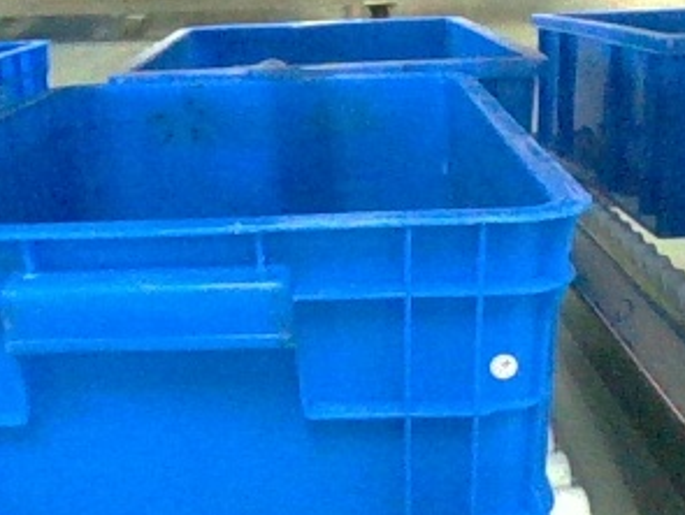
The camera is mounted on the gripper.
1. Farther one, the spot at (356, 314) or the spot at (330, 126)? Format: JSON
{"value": "spot at (330, 126)"}
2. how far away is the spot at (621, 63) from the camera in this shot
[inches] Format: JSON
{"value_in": 35}
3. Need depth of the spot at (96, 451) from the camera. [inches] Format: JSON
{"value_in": 14}
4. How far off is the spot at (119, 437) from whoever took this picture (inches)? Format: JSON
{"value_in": 14}
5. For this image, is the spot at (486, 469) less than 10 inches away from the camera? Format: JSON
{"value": false}
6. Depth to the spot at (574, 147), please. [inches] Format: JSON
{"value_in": 42}
